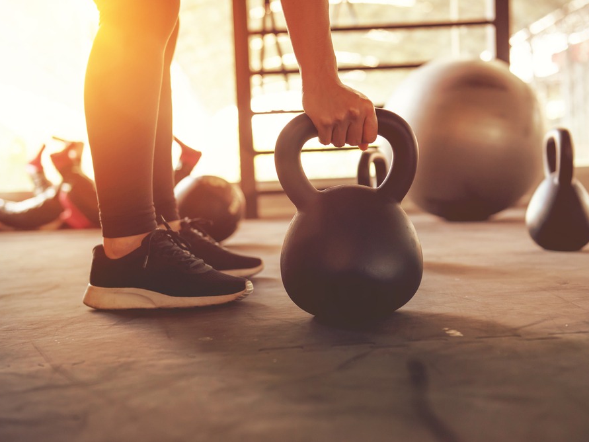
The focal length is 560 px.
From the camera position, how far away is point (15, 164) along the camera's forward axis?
5.32 meters

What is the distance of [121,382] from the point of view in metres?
0.81

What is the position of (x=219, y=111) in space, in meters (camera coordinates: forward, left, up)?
(8.89, 1.18, 1.73)

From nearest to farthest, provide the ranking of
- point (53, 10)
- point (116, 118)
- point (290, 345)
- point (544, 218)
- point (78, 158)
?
point (290, 345) → point (116, 118) → point (544, 218) → point (78, 158) → point (53, 10)

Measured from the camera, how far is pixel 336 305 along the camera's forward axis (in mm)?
1023

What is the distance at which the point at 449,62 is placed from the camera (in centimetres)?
293

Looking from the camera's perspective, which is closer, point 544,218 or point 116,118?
point 116,118

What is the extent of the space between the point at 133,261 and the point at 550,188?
4.68 ft

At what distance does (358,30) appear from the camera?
365cm

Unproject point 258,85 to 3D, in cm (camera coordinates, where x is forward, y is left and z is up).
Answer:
(402, 25, 97)

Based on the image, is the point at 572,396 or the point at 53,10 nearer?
the point at 572,396

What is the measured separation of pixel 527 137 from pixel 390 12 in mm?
8379

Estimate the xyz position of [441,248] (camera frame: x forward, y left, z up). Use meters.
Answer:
(2.16, -0.57, -0.11)

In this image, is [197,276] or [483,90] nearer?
[197,276]

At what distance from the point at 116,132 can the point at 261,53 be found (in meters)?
2.76

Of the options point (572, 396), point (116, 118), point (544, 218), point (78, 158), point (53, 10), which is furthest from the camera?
point (53, 10)

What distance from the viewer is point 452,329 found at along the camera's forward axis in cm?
100

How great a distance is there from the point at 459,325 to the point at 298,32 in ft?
2.07

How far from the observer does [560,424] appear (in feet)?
2.06

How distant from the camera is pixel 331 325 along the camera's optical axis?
107 cm

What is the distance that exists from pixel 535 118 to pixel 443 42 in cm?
971

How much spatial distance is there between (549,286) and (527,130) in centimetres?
157

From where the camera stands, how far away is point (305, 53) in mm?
1073
